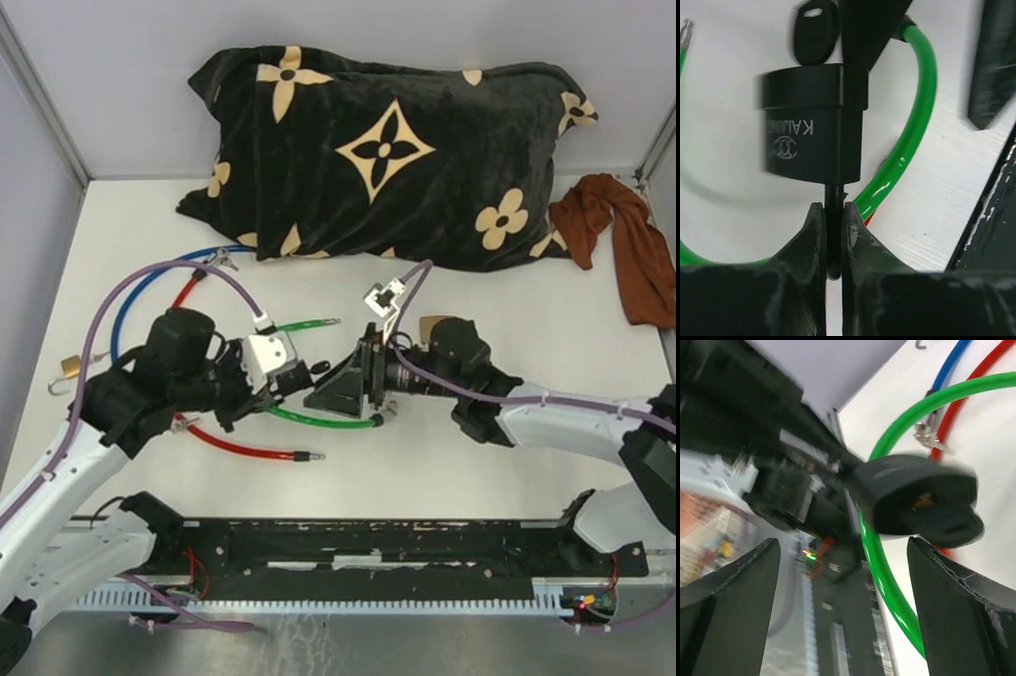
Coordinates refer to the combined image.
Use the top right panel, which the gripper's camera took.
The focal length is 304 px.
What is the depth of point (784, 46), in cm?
31.2
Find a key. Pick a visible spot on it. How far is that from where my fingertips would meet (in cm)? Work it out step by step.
Where the fingertips would meet: at (836, 206), depth ≈ 14.9 cm
Key: at (816, 35), depth ≈ 12.8 cm
Forward = object depth − fingertip depth = 12.8 − 14.9 = -2.1 cm
Right of the fingertips ≈ -0.8 cm
Down from the fingertips ≈ -7.5 cm
Total distance = √(forward² + right² + down²) = √((-2.1)² + (-0.8)² + (-7.5)²) = 7.8 cm
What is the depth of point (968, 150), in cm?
30.2
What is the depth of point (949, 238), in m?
0.304
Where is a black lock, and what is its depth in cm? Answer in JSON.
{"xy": [811, 125], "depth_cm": 12.7}
